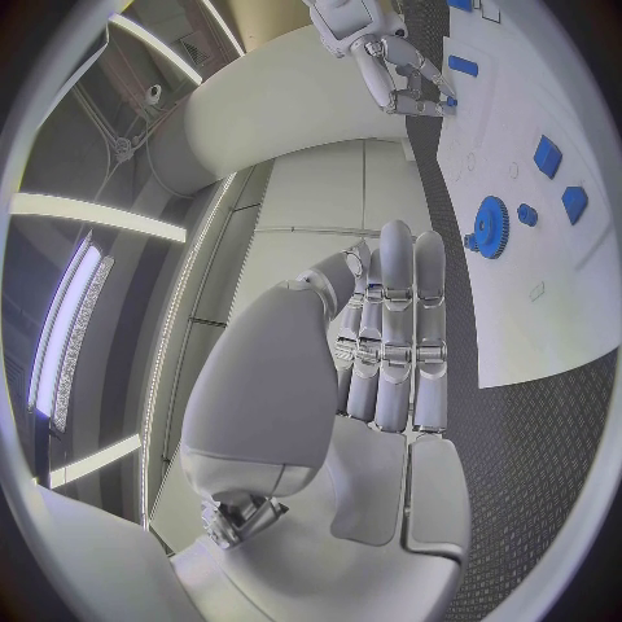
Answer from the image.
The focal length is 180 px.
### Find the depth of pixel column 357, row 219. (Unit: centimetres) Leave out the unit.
133

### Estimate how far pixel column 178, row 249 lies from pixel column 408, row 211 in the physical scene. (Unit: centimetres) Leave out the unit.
209

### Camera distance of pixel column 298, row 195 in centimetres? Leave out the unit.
149

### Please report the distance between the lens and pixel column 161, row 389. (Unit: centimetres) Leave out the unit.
136

